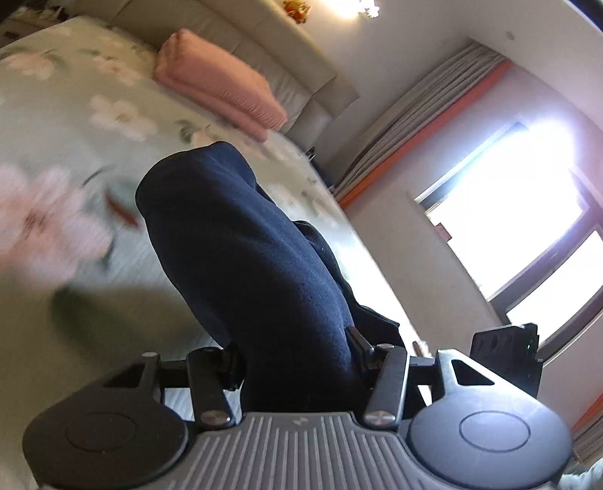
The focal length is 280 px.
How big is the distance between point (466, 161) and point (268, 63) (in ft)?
4.844

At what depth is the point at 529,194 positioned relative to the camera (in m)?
1.411

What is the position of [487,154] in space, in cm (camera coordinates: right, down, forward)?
(138.5, -83.2, 160.8)

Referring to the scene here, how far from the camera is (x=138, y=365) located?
0.081m

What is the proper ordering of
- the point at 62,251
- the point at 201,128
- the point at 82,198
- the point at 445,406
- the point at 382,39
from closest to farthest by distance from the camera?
the point at 445,406
the point at 62,251
the point at 82,198
the point at 201,128
the point at 382,39

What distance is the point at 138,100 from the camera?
462mm

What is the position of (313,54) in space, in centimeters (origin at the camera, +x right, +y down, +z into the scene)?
(8.6, -124.1, 129.8)

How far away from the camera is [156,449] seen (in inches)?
1.80

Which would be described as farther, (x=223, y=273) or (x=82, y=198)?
(x=82, y=198)

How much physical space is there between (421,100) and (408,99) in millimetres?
103

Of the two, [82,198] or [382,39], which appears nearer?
[82,198]

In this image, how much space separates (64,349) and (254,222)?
6.87 inches

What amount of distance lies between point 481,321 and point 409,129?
1.414 metres

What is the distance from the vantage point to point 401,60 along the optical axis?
5.274 feet

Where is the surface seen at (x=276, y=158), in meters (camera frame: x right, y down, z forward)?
(-0.086, -0.419, 1.028)

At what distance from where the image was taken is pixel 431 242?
171.8 cm

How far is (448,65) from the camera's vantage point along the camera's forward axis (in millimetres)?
1674

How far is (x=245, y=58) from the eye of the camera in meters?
1.132

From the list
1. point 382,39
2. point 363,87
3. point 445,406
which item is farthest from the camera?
point 363,87

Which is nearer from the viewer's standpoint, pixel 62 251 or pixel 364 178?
pixel 62 251

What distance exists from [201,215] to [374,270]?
3.416ft

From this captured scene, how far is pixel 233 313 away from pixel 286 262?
0.091ft

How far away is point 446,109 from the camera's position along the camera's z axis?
1.686 m
